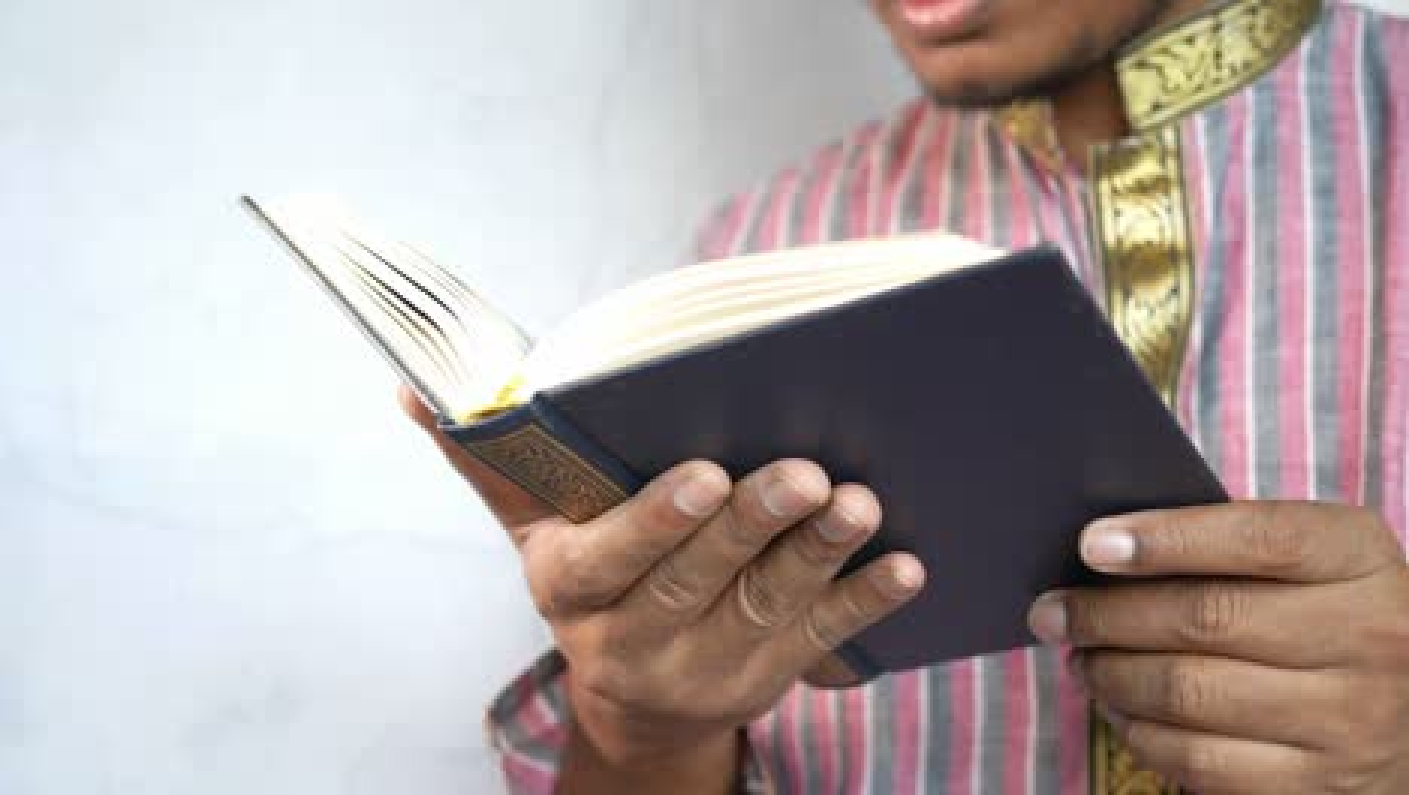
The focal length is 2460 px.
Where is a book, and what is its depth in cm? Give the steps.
Pixel: (805, 377)
Endpoints: (263, 224), (1220, 486)
Apparent size = √((1220 − 263)² + (486 − 224)²) = 992 px
Real size ≈ 27.0 cm
Depth = focal length × real size / apparent size = 2460 × 27.0 / 992 = 67.0 cm
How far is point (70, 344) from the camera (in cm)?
94.5
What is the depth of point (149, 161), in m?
0.96
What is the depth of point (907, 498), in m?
0.72
